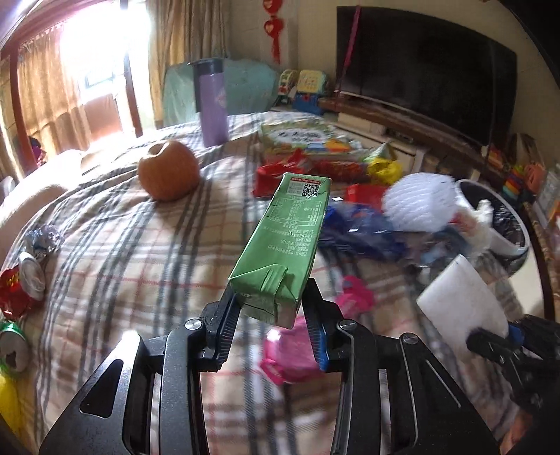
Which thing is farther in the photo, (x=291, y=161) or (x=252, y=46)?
(x=252, y=46)

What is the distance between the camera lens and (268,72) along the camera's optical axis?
1.46 m

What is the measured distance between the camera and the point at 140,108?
1.76 metres

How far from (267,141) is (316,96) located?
4.241ft

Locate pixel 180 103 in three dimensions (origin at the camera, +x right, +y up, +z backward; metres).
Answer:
(-0.809, 1.145, -1.590)

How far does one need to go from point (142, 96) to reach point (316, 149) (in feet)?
7.61

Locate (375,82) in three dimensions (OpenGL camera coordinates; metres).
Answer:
(0.691, 0.964, -1.040)

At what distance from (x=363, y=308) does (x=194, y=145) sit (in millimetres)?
446

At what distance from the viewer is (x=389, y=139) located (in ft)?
3.45

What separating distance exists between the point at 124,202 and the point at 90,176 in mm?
230

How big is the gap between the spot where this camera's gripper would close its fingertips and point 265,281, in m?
0.04

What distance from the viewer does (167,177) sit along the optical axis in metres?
0.26

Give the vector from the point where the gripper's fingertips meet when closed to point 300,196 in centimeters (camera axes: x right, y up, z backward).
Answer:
(1.8, 5.4, 0.8)

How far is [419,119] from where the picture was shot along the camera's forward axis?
0.94 m

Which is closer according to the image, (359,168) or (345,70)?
(359,168)

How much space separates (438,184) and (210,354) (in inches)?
8.70

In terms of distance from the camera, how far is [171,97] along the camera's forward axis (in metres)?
1.63

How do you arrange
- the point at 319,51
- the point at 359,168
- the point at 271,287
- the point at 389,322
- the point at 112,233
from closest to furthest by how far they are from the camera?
the point at 271,287 → the point at 389,322 → the point at 112,233 → the point at 359,168 → the point at 319,51

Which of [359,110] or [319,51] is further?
[319,51]

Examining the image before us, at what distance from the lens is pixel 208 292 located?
17.8 centimetres

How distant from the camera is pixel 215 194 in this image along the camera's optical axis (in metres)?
0.29

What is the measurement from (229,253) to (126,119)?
3.68 m

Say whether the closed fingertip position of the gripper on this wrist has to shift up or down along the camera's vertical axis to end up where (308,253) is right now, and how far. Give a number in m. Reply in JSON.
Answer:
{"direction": "up", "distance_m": 0.024}

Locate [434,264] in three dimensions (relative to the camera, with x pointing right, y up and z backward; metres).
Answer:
(0.156, -0.033, -0.159)

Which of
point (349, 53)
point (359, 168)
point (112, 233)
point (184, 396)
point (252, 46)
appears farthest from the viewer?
point (252, 46)

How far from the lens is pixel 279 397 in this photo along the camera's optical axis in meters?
0.11

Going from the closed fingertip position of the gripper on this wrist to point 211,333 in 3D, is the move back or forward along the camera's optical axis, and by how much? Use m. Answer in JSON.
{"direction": "back", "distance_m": 0.057}
